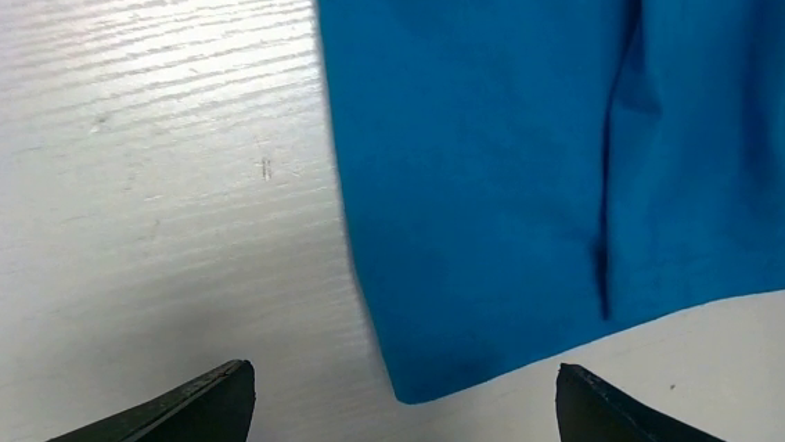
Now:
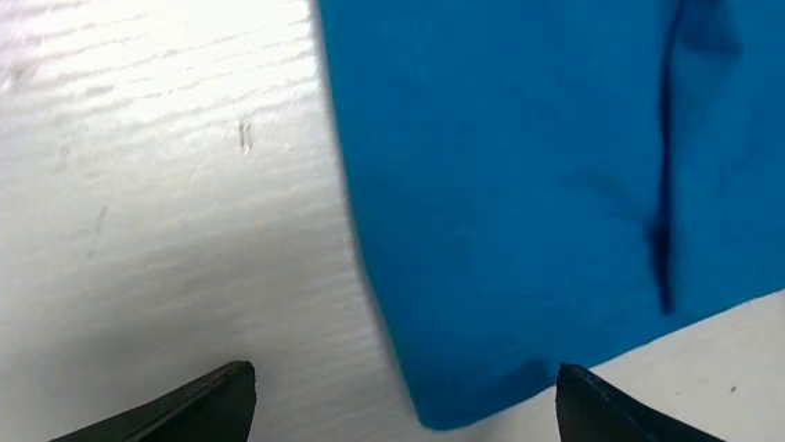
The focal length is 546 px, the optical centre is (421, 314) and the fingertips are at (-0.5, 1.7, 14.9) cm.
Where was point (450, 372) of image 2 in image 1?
[421, 357]
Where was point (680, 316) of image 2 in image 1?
[617, 321]
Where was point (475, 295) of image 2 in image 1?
[444, 298]
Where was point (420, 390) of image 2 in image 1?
[397, 372]
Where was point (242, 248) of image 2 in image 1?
[261, 254]
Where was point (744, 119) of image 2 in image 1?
[672, 164]
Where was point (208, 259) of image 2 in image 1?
[234, 262]
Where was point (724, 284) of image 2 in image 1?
[654, 297]
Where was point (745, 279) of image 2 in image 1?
[673, 293]
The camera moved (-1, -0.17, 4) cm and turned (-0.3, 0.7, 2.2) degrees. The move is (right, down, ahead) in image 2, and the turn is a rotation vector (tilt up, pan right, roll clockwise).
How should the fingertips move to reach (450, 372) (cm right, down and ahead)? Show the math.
Match in image 1: (421, 357)
Lens distortion: small
With the camera's turn undone = (421, 357) rotated by (0.3, -0.7, -2.2) degrees = (416, 354)
Parallax in x = 416 - 450 = -34 px
Pixels from centre = 416 - 421 = -5 px
Depth = (focal length * move right - pixels from centre * move ahead) / parallax = (546 * (-1) - (-5) * 4) / (-34) = (-546 - (-20)) / (-34) = -526 / (-34) = 15.5 cm
Right of the camera = (x - centre x) * depth / focal length = (450 - 421) * 15.5 / 546 = 0.8 cm
Down from the camera = (y - centre y) * depth / focal length = (372 - 314) * 15.5 / 546 = 1.6 cm
From the fingertips = (right, down, depth) - fingertips = (0.8, 1.6, 15.5) - (-0.5, 1.7, 14.9) = (1.3, -0.1, 0.6) cm
Between the fingers? yes
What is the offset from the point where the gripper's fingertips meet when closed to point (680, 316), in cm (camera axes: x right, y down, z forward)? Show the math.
Match in image 1: (617, 321)
Lens distortion: small
With the camera's turn undone = (617, 321) rotated by (0.3, -0.7, -2.2) degrees = (610, 311)
Parallax in x = 610 - 680 = -70 px
Pixels from centre = 610 - 421 = 189 px
Depth = (focal length * move right - pixels from centre * move ahead) / parallax = (546 * (-1) - 189 * 4) / (-70) = (-546 - 756) / (-70) = -1302 / (-70) = 18.6 cm
Right of the camera = (x - centre x) * depth / focal length = (680 - 421) * 18.6 / 546 = 8.8 cm
Down from the camera = (y - centre y) * depth / focal length = (316 - 314) * 18.6 / 546 = 0.1 cm
From the fingertips = (right, down, depth) - fingertips = (8.8, 0.1, 18.6) - (-0.5, 1.7, 14.9) = (9.3, -1.6, 3.7) cm
Between the fingers? no
